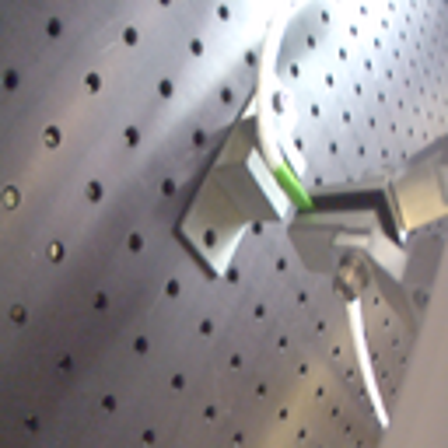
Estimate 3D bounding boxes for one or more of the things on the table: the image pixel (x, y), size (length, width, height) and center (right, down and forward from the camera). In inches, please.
- silver metal bracket: [239, 190]; [2.1, 1.2, 1.1]; [0.3, -0.4, 6.8] in

